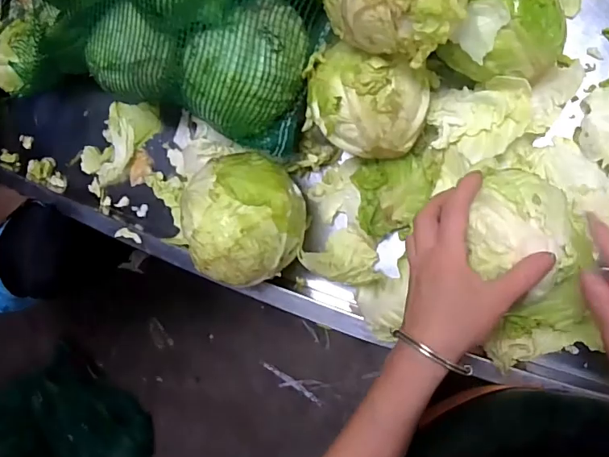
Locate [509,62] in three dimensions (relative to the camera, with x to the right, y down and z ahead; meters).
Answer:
(0.161, -0.140, 0.369)

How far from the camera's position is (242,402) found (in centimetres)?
142.7

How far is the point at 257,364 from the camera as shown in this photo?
4.794ft

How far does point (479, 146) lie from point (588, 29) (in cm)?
18.2

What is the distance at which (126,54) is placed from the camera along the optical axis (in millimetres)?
414

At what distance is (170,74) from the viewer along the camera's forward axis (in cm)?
42.2

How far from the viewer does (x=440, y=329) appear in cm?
31.8

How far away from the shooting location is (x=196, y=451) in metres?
1.455

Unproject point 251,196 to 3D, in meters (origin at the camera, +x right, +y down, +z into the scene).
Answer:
(-0.046, -0.027, 0.420)

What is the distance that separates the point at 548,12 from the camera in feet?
1.122

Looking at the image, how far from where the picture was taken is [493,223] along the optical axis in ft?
1.120

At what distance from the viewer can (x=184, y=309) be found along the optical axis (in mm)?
1568

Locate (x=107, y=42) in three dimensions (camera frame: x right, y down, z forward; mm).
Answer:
(-193, -167, 414)
